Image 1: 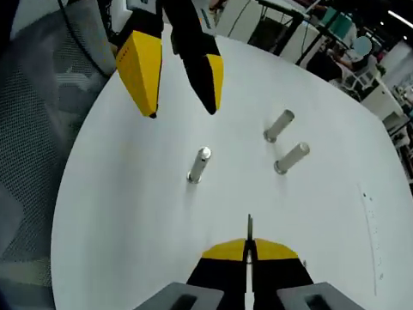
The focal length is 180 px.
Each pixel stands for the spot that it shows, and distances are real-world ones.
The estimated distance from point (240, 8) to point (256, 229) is 82.1 inches.
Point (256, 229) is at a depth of 8.6 inches.
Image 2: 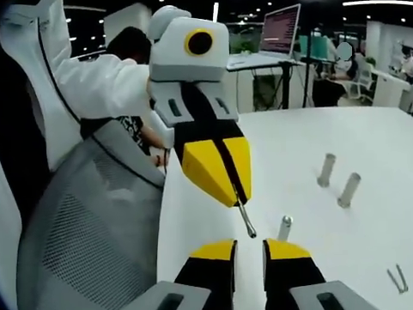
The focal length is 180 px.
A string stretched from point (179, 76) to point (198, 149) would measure 3.4 inches.
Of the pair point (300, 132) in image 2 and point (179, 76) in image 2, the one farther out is point (300, 132) in image 2.
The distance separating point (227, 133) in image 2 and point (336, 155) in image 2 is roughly 14.5 inches.
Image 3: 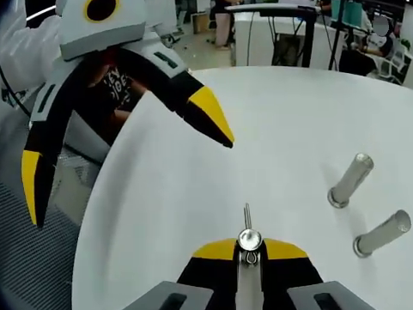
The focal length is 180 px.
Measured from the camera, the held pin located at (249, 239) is 3.9 inches away.
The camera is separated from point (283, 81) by 13.5 inches.
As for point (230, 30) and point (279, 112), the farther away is point (230, 30).
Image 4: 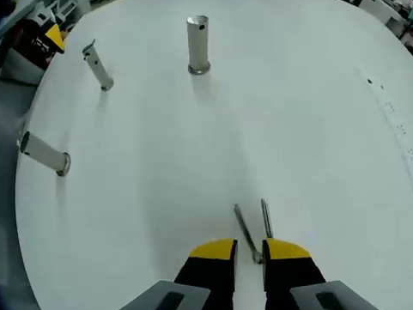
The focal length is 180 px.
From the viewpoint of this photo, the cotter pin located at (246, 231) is 5.1 inches away.
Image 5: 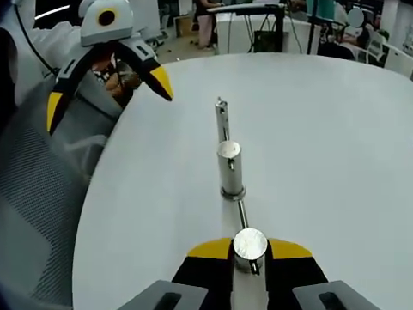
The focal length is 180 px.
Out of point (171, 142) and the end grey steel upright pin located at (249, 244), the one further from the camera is point (171, 142).
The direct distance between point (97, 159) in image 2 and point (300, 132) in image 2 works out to 19.4 inches.
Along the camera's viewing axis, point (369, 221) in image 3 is 4.9 inches out.
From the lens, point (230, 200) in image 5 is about 7.2 inches away.
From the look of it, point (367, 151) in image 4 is 5.8 inches from the camera.
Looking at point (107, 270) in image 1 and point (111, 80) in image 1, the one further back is point (111, 80) in image 1.
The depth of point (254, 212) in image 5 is 6.7 inches.
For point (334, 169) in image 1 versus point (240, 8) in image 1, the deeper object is point (240, 8) in image 1.
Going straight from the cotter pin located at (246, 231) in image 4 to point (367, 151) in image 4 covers 6.4 inches.
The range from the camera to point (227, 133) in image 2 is 5.4 inches.
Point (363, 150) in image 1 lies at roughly 16.1 inches from the camera.
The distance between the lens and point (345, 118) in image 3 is 9.5 inches.
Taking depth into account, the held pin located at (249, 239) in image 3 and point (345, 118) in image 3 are 10.9 inches apart.
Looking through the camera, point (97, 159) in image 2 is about 10.6 inches away.
